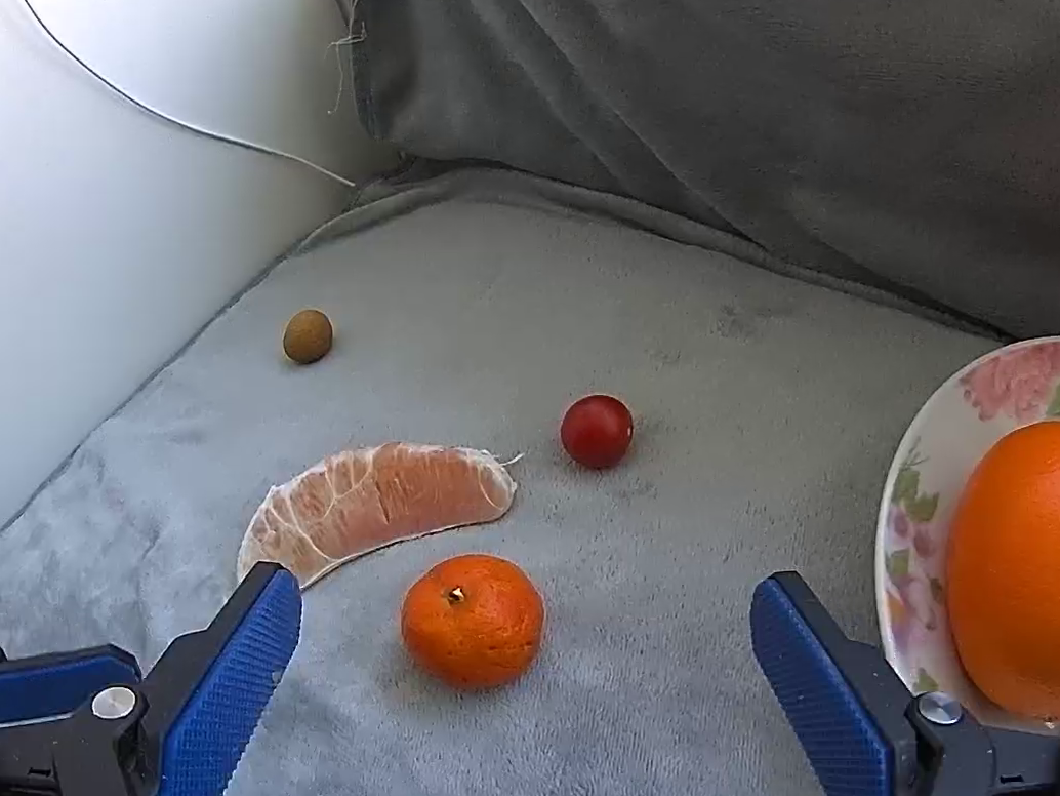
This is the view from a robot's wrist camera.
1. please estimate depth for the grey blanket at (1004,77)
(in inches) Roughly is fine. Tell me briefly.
Somewhere near 5 inches.
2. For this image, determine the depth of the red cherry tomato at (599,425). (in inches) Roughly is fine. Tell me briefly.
It's 8 inches away.
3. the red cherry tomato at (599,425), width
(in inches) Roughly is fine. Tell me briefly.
It measures about 1 inch.
